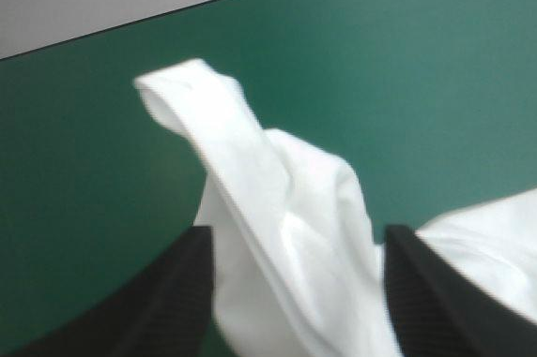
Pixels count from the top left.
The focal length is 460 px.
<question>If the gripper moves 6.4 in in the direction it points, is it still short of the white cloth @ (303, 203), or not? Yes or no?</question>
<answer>no</answer>
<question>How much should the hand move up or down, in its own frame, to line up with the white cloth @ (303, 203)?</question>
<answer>down: 1.5 in</answer>
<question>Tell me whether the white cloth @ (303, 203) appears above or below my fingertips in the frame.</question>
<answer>above</answer>
